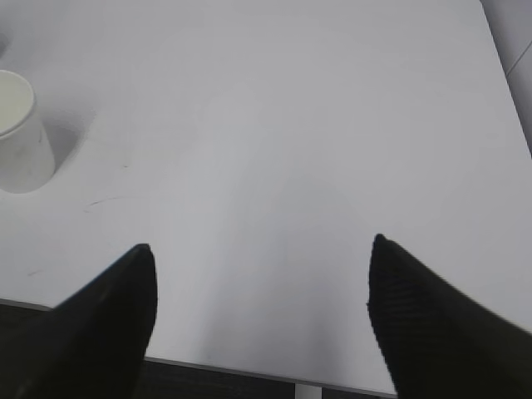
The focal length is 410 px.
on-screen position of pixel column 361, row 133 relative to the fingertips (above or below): above
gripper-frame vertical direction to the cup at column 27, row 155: down
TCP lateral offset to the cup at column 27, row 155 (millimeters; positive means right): -188
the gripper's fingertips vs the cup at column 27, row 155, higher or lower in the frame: lower
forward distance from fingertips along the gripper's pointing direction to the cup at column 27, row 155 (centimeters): 21.9
